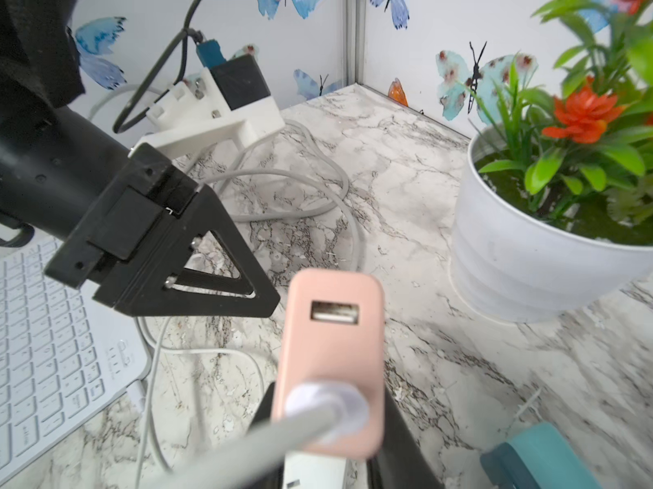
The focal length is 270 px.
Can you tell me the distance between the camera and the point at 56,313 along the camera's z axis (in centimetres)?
26.1

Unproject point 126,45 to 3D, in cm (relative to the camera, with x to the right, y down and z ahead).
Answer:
(-29.7, -27.4, 39.4)

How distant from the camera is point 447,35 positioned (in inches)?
16.32

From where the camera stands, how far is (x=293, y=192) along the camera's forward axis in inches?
14.20

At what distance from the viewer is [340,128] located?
45.8cm

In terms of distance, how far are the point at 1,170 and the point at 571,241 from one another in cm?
25.6

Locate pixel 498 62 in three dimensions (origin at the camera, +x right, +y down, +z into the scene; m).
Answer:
(0.229, -0.226, 0.371)

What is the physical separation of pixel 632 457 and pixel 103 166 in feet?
1.12

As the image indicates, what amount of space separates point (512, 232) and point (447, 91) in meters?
0.37

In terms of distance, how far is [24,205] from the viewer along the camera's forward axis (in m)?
0.11

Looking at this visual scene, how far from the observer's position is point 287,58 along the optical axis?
52.9 cm

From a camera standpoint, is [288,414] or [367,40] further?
[367,40]

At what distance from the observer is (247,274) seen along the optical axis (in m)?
0.16

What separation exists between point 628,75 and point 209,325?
31.8cm

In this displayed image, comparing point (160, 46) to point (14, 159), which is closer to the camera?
point (14, 159)

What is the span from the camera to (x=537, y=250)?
0.529 feet

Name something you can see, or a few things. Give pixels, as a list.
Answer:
- pink plastic wall charger [334,331]

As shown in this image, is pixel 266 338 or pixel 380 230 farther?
pixel 380 230
